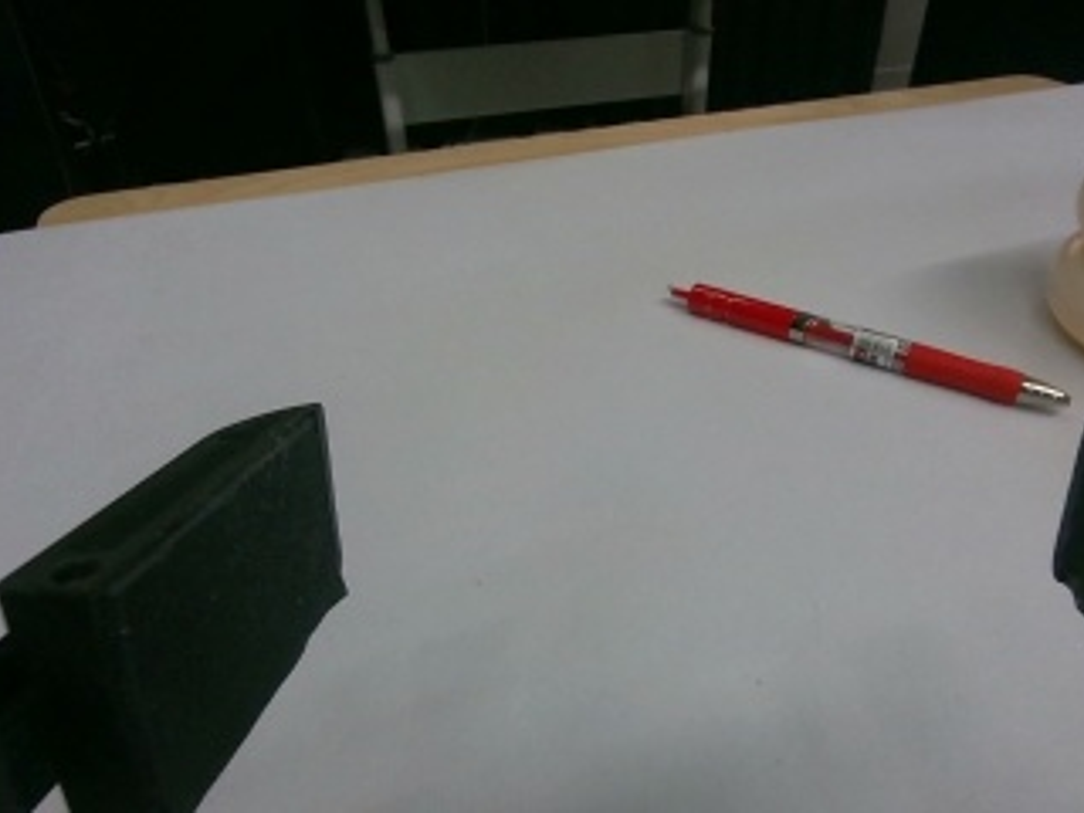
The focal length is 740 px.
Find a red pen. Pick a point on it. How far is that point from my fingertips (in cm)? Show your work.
Where the fingertips would meet: at (689, 455), depth ≈ 11.4 cm
Red pen: at (868, 343), depth ≈ 26.8 cm
Ahead = object depth − fingertip depth = 26.8 − 11.4 = 15.4 cm
Right of the fingertips ≈ 7.9 cm
Down from the fingertips ≈ -3.1 cm
Straight-line distance = √(ahead² + right² + down²) = √(15.4² + 7.9² + (-3.1)²) = 17.6 cm
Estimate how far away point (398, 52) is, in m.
1.654
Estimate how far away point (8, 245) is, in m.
0.342
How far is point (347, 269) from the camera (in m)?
0.326
